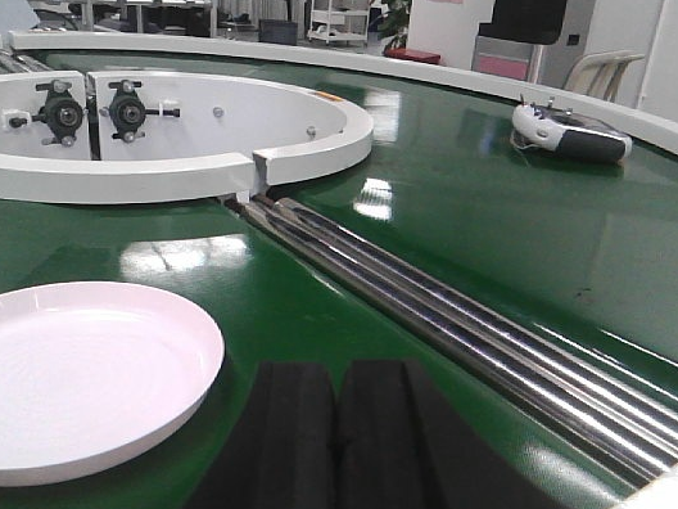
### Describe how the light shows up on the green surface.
As bright, glossy reflections.

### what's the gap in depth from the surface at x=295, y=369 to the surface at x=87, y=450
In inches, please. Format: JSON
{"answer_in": 8.5}

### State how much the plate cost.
Can't tell from a photo.

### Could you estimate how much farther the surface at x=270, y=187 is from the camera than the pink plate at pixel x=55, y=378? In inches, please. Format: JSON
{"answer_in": 13.5}

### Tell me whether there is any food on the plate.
No, it's empty.

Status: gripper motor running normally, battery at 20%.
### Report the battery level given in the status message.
The battery level is 20%.

